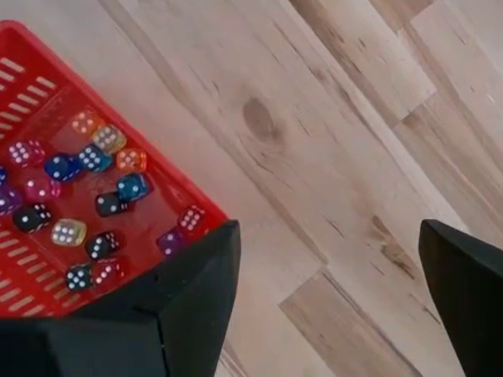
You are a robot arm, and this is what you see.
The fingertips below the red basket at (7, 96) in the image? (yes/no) Yes.
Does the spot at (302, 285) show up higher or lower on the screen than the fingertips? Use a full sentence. In the picture, the spot at (302, 285) appears lower than the fingertips.
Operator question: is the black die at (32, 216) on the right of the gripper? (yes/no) No.
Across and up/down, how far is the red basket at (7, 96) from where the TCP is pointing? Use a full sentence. To aim the arm at the red basket, jog it 17.4 cm left and 2.1 cm up.
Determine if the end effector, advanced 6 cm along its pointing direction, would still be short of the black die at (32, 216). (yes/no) Yes.
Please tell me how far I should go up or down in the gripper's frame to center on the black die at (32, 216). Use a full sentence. The up/down move of the end effector in its own frame that lines it up with the black die at (32, 216) is 4.7 cm down.
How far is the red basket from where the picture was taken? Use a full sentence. The red basket sits 20.6 cm from the camera.
